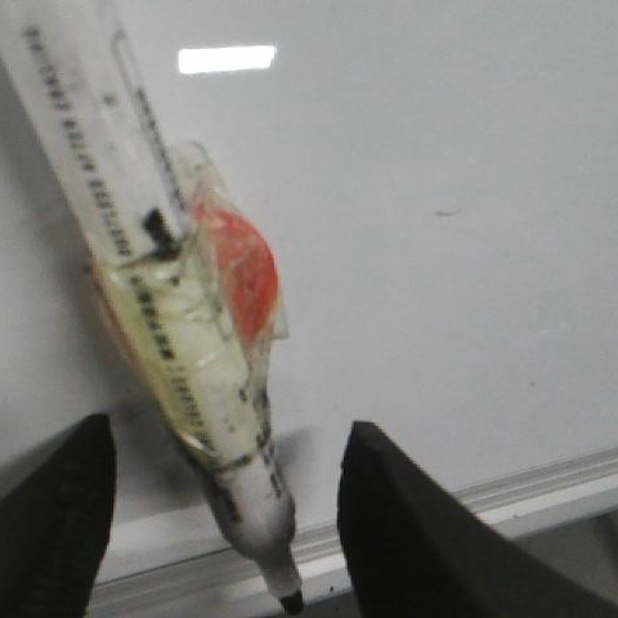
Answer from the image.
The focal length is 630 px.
<question>The gripper tips — how far from the white marker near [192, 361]?</question>
<answer>about 3cm</answer>
